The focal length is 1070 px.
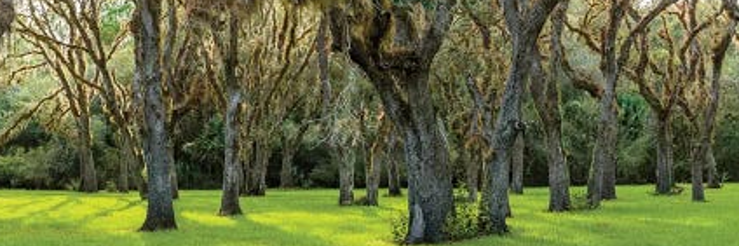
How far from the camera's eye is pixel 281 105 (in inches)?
1799

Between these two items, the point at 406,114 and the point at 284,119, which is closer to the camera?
the point at 406,114

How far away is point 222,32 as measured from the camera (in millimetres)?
33628

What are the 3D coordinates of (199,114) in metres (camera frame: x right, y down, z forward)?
(-8.86, -0.47, 57.21)

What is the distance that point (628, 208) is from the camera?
3125 cm

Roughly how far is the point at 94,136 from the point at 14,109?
164 inches

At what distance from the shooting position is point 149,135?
24.8 m

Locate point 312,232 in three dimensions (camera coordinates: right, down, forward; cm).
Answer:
(-122, 240, 2376)

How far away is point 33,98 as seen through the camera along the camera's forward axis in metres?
56.5

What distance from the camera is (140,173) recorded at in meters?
40.5

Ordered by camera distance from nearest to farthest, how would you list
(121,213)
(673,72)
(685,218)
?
(685,218), (121,213), (673,72)

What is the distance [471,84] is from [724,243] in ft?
48.4

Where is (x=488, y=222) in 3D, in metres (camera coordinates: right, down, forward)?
(2.41, 2.01, 21.59)

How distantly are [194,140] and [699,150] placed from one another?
2864cm

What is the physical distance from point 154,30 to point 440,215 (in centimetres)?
859

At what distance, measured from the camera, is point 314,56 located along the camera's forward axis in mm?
43662

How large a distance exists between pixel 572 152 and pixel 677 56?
15.8 metres

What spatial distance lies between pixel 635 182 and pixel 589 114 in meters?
8.94

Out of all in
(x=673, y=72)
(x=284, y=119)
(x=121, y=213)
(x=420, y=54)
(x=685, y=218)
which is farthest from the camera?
(x=284, y=119)

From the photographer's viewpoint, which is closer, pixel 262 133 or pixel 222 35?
pixel 222 35

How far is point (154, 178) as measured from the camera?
24.8 metres

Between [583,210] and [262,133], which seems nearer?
[583,210]

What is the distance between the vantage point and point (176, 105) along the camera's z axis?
35990 millimetres
